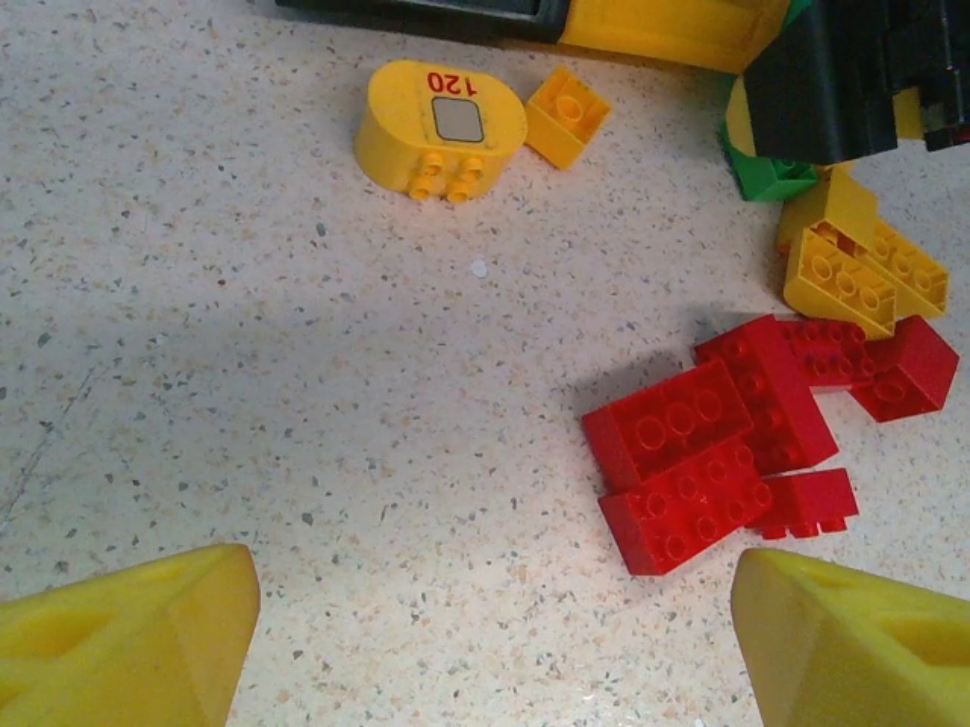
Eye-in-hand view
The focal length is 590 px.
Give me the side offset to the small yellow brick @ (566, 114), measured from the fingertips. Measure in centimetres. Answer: Right 3.1 cm
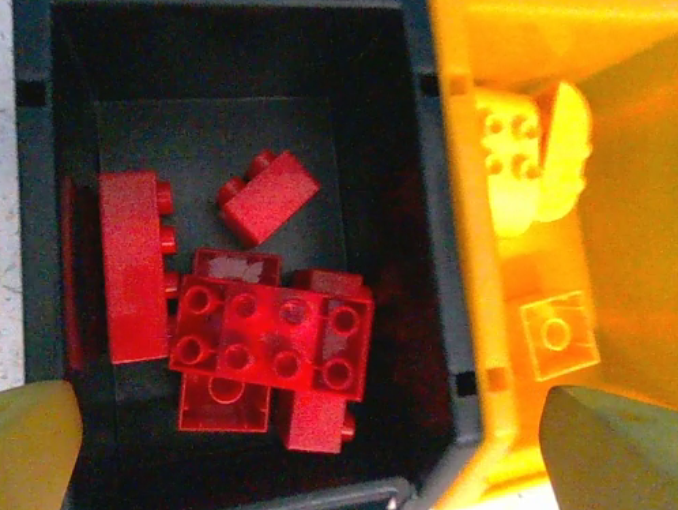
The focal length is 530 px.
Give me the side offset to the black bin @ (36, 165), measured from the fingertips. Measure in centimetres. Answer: Left 6.9 cm
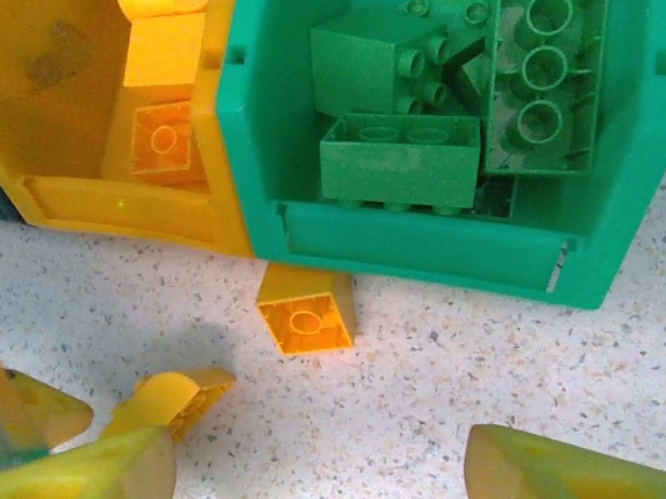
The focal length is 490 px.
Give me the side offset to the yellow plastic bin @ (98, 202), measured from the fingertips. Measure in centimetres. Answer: Left 9.2 cm
